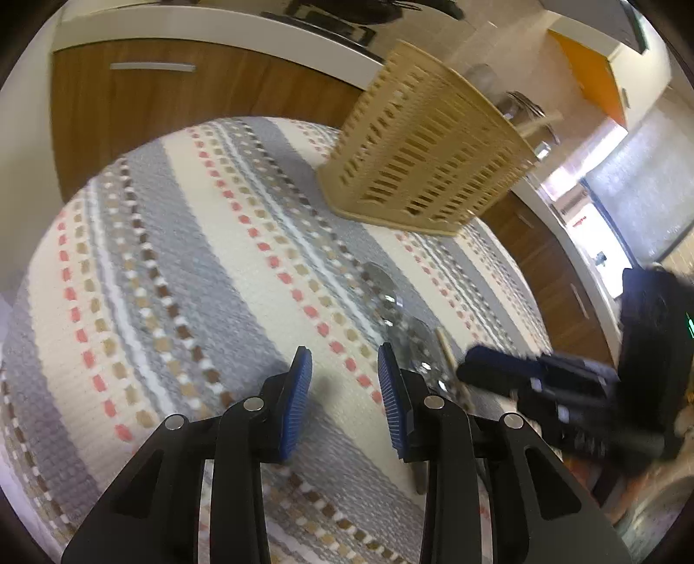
Q1. How far is the spot at pixel <236, 179> from where the picture was taken (mm)? Roughly is fine. Digits only.
A1. 180

Q2. What's the 3D distance the spot at pixel <208, 402> to the spot at pixel <477, 179> (mm)? Roughly is fine. Digits only.
A2. 260

Q3. What distance separates the spot at pixel <405, 131> from the spot at pixel <184, 208> (mm)? Roughly is fine. Digits only.
A3. 154

Q4. Range to the spot at pixel <184, 208> (mm)? Roughly is fine. Digits only.
A4. 147

Q5. When you look at this picture and think about how far things are from the camera, which would you say is nearer, the spot at pixel <477, 179> or the spot at pixel <208, 402>?
A5. spot at pixel <208, 402>

Q6. How much distance separates the camera from the spot at pixel <295, 420> (mm)? Roughly is fine. Digits only.
A6. 86

